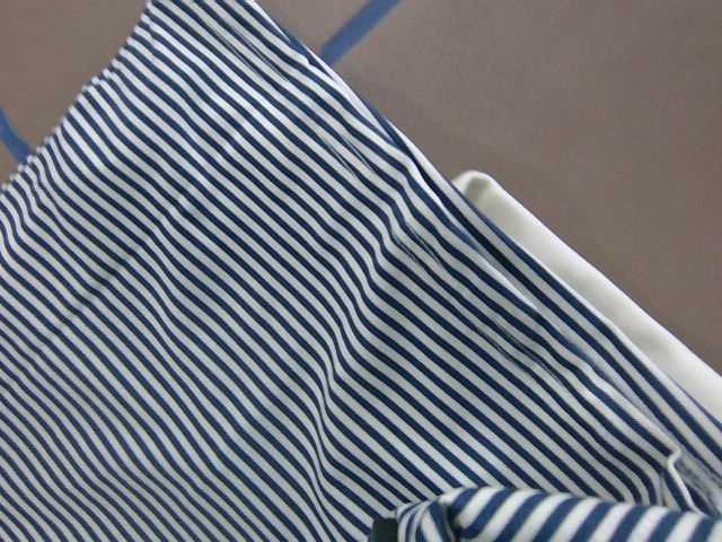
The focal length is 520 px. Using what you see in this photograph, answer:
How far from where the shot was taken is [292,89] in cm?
24.4

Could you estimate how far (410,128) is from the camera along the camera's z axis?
22.9cm

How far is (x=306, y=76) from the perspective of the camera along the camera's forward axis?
0.791 ft

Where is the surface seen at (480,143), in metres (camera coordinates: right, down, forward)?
(0.050, -0.053, 0.221)

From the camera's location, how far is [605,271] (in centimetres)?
21.2

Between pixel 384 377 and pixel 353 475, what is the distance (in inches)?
1.81

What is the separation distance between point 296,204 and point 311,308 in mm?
49

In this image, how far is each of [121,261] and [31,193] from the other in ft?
0.206

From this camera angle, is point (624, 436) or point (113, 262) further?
point (113, 262)

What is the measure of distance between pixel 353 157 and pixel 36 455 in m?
0.227

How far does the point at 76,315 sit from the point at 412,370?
0.574 ft

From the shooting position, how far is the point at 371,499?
22.9cm

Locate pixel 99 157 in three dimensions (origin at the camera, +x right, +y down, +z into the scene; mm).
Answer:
(-131, -56, 260)

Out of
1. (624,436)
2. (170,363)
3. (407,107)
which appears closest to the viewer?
(624,436)

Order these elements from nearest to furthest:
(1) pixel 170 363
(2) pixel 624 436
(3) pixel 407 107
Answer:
(2) pixel 624 436 < (3) pixel 407 107 < (1) pixel 170 363

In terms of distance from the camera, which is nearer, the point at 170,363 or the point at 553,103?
the point at 553,103

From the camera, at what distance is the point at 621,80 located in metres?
0.211

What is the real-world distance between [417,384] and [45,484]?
0.207m

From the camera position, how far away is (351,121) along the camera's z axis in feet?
0.768

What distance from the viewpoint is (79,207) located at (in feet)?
0.866

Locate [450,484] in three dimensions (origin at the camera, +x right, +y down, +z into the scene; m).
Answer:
(0.037, 0.090, 0.218)

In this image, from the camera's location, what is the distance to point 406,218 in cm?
22.7
